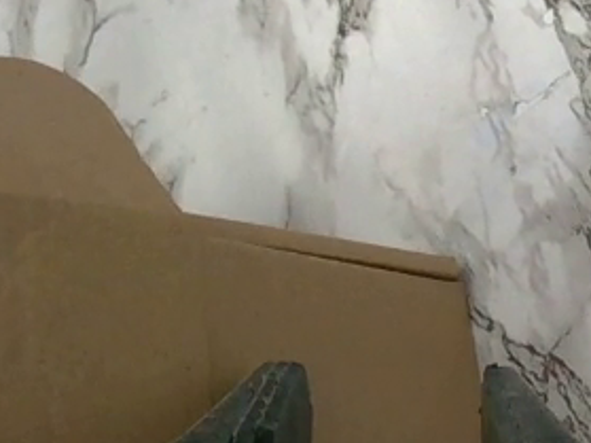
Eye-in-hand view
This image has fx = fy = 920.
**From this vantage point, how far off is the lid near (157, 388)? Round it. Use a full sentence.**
Seen from the camera, the lid near (157, 388) lies at a depth of 14 cm.

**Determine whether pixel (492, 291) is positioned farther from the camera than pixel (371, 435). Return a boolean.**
true

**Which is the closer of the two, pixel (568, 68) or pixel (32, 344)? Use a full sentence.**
Comparing pixel (568, 68) with pixel (32, 344), the nearer to the camera is pixel (32, 344).

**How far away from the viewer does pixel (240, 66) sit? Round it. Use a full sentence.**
Looking through the camera, pixel (240, 66) is about 28 cm away.

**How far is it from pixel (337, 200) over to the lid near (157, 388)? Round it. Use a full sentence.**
The actual distance between pixel (337, 200) and the lid near (157, 388) is close to 12 cm.

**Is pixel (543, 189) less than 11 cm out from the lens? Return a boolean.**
false

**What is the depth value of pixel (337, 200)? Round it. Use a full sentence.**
By my estimate, pixel (337, 200) is 25 cm from the camera.

